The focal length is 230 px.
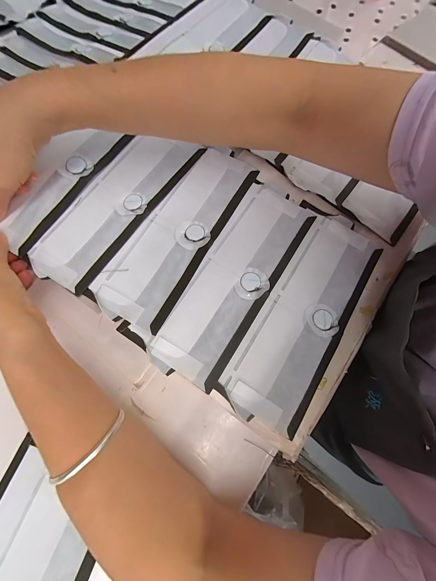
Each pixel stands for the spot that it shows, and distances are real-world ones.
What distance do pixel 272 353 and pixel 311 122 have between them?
0.715 feet

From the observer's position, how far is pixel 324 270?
0.263 metres

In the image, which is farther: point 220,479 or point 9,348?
point 220,479

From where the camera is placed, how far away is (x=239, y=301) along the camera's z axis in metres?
0.245

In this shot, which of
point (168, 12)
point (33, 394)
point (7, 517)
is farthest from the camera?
point (168, 12)

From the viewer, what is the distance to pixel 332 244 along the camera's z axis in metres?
0.273

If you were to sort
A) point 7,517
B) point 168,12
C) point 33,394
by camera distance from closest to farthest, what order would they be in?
point 33,394 → point 7,517 → point 168,12

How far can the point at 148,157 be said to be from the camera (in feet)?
0.917

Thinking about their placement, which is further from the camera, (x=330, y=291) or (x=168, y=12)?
(x=168, y=12)

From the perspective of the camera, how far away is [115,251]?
0.817 feet

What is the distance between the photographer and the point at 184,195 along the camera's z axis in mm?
277

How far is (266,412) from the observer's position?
0.721ft

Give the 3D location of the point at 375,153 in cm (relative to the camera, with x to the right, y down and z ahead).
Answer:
(13.9, -12.1, 20.7)

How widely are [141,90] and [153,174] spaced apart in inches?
3.42

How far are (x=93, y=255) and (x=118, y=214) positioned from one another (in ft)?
0.176

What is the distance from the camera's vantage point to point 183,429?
0.239 m

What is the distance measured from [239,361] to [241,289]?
73 mm

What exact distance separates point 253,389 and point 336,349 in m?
0.094

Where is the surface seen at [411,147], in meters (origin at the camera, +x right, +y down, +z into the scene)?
(0.149, -0.110, 0.180)

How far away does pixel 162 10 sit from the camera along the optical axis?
0.351 meters

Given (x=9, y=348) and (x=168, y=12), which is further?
(x=168, y=12)

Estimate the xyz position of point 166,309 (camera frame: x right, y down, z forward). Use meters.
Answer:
(-0.053, 0.019, 0.240)

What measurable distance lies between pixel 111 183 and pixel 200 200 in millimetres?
105
